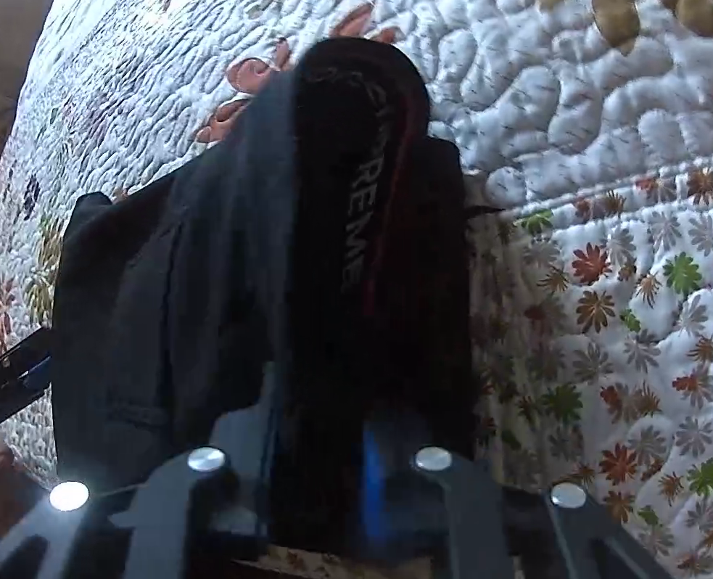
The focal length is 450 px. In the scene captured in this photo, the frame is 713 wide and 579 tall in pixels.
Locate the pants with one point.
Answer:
(259, 265)

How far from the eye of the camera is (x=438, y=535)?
6.7 centimetres

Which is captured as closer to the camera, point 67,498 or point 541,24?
point 67,498

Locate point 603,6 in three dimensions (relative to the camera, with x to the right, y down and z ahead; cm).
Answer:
(9.8, -10.6, 12.6)

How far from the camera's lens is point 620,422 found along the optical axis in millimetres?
121

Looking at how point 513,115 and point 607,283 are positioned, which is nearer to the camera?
point 607,283

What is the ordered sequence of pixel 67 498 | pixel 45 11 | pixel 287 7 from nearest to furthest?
pixel 67 498 < pixel 287 7 < pixel 45 11

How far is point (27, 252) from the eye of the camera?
50.8 centimetres

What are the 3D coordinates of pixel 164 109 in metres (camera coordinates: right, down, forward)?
(-0.154, -0.145, 0.316)

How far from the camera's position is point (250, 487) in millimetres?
76

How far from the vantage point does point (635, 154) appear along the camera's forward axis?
12.7 cm

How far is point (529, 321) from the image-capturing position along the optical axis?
0.145 m

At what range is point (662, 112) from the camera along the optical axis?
119mm

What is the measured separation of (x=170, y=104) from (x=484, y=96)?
260 mm

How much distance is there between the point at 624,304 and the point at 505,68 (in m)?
0.098

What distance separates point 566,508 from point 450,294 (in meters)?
0.088

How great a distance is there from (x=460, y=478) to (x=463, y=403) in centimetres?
7.1

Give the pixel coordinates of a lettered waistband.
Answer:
[359, 198]

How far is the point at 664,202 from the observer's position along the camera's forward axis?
0.398 feet
